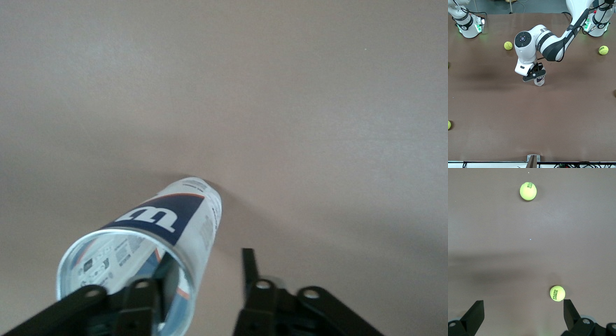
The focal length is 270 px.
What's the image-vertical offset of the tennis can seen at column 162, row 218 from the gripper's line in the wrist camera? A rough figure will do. up: 0.03 m
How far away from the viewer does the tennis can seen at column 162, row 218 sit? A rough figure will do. 0.17 m
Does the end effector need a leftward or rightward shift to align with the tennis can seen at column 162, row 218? left
